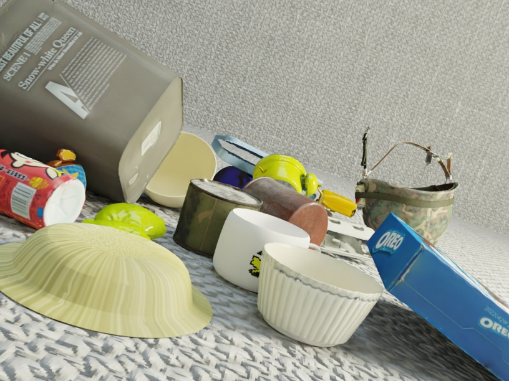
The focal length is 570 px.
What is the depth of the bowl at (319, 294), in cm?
52.5
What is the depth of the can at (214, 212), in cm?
68.5
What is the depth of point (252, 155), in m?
0.917
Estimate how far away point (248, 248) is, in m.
0.583
